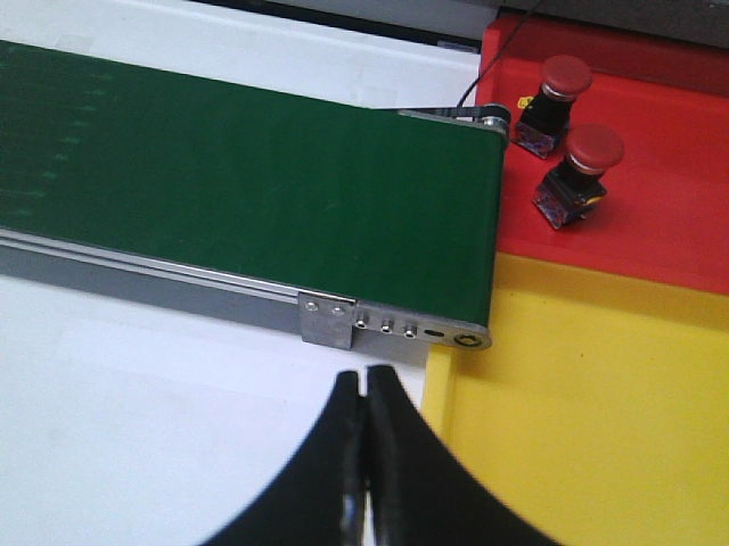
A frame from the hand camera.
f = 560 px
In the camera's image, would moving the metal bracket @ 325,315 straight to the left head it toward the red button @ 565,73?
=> No
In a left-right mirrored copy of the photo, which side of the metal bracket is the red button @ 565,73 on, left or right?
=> Left
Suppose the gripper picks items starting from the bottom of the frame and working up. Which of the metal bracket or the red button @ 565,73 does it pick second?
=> The red button
